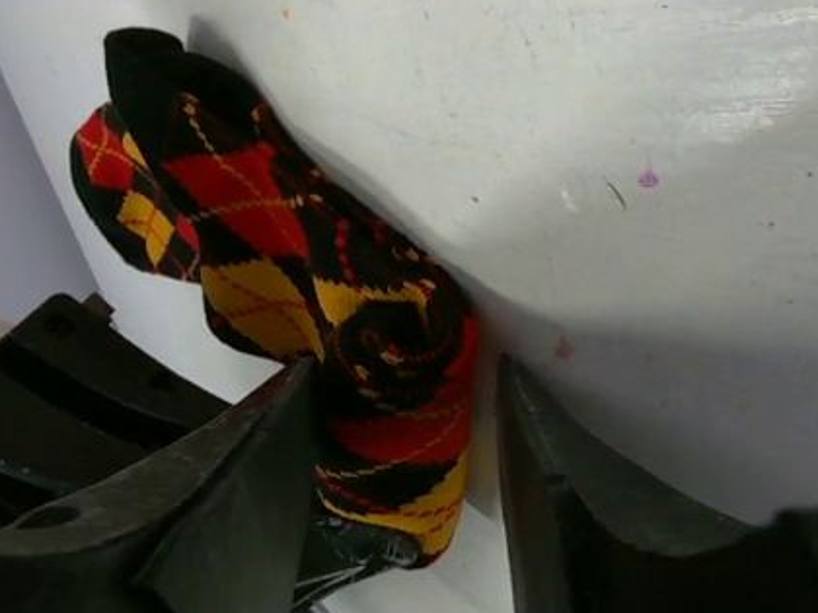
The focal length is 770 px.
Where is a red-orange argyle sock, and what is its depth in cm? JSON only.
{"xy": [191, 180], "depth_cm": 18.7}
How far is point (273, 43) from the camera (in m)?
0.17
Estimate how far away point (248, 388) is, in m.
0.35
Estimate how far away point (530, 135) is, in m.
0.12
